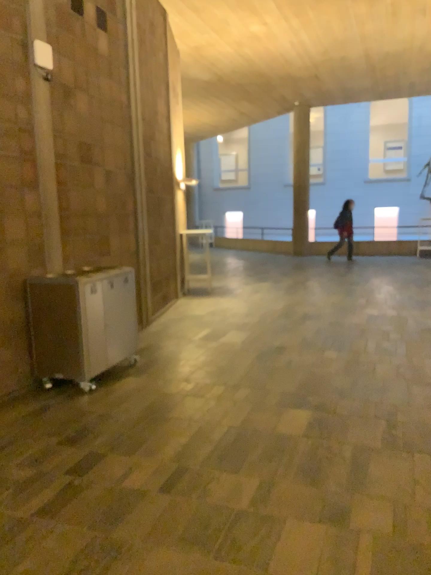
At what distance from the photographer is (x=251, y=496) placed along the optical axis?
8.55ft

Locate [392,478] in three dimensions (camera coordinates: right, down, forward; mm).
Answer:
(1015, 1122, 2756)

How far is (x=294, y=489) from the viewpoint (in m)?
2.66

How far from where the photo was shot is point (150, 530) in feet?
7.74

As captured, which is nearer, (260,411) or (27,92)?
(260,411)

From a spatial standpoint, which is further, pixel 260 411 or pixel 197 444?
pixel 260 411

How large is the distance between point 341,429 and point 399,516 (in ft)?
3.16

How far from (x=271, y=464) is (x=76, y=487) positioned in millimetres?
1144

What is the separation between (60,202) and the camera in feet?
15.4

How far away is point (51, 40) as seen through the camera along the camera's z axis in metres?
4.47

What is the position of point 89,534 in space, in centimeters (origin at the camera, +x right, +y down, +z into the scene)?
(-60, 123, 235)

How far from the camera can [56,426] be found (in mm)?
3539

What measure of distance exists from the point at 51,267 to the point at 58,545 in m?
2.80

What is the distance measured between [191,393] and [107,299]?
48.6 inches

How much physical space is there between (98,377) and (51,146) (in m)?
2.21

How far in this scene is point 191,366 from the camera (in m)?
4.77

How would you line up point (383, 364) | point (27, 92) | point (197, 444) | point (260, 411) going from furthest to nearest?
point (383, 364), point (27, 92), point (260, 411), point (197, 444)

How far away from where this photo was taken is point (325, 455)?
3020mm

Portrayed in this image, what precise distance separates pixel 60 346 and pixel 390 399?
2.83 metres

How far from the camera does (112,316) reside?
15.4ft

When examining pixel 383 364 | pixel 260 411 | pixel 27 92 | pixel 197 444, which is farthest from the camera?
pixel 383 364

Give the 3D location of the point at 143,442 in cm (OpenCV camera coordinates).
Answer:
(-48, 108, 326)
